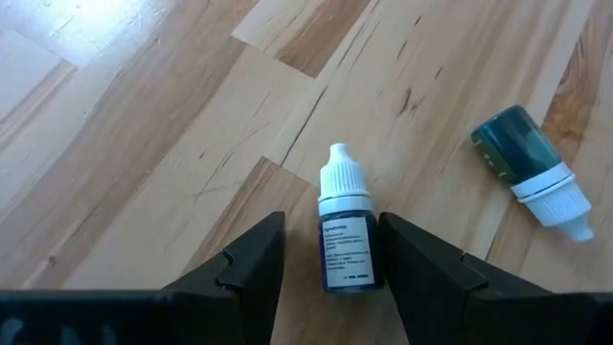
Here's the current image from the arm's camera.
Operator: How far back from the lens is the white cap at (555,198)?
[A] 6.7 inches
[B] 1.4 inches
[C] 2.3 inches
[D] 4.0 inches
Robot: [D]
Operator: In which direction and by how much should the end effector translate sideways to align with the white cap at (555,198)?
[A] right by 2.8 inches
[B] left by 2.8 inches
Robot: [A]
Operator: For alignment with the white cap at (555,198), how much vertical motion in the tool frame does the gripper need?
Robot: Up by 0.5 inches.
